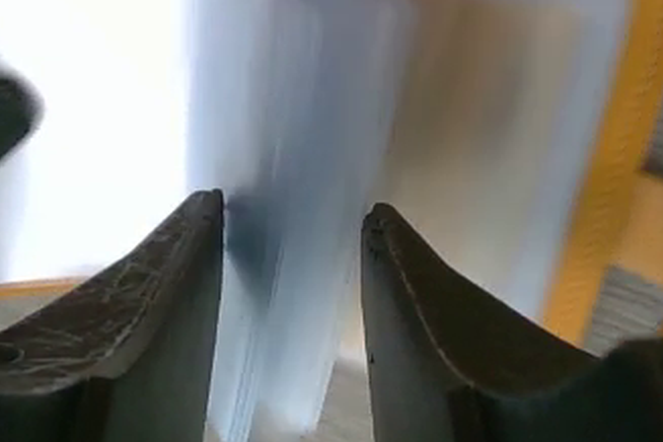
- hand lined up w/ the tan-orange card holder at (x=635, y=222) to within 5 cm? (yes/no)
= No.
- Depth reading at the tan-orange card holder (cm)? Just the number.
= 16
